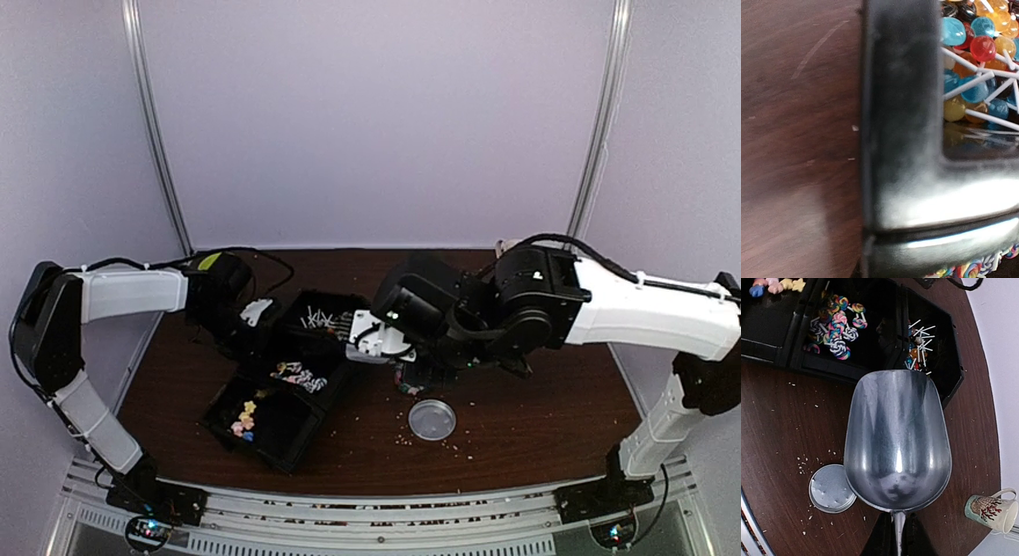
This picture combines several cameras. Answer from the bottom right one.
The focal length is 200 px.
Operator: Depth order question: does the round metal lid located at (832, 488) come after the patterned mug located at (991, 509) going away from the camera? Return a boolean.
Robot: False
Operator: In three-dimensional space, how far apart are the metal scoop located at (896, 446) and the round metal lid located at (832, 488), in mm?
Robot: 258
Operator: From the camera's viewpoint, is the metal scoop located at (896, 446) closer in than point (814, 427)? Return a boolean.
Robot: True
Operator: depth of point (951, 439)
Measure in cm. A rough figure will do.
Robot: 46
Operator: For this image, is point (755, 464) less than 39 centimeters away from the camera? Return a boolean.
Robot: True
